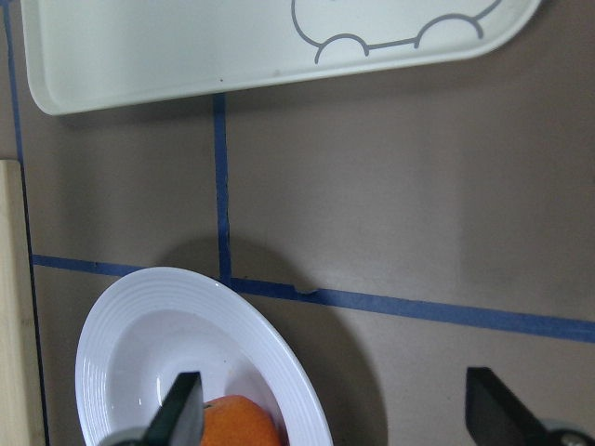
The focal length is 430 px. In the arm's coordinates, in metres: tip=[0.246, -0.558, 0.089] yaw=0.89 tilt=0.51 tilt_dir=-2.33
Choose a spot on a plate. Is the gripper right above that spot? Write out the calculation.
Plate: pixel (98, 53)
Where the gripper would land: (399, 321)
Gap right in the picture ≈ -0.228 m
Gap up in the picture ≈ 0.180 m
Picture right, in the arm's axes = (cos(yaw), sin(yaw)) = (cos(0.89), sin(0.89)) = (0.629, 0.777)
Picture up, in the arm's axes = (-sin(yaw), cos(yaw)) = (-0.777, 0.629)
Move = gap right * picture right + gap up * picture up = -0.228 * (0.629, 0.777) + 0.180 * (-0.777, 0.629) = (-0.283, -0.064) m
Goal = tip + move = (0.246, -0.558) + (-0.283, -0.064) = (-0.037, -0.622) m
Distance to move = sqrt((-0.283)^2 + (-0.064)^2) = 0.290 m
Lined up (within 0.02 m)? 0.290 >= 0.02, so no
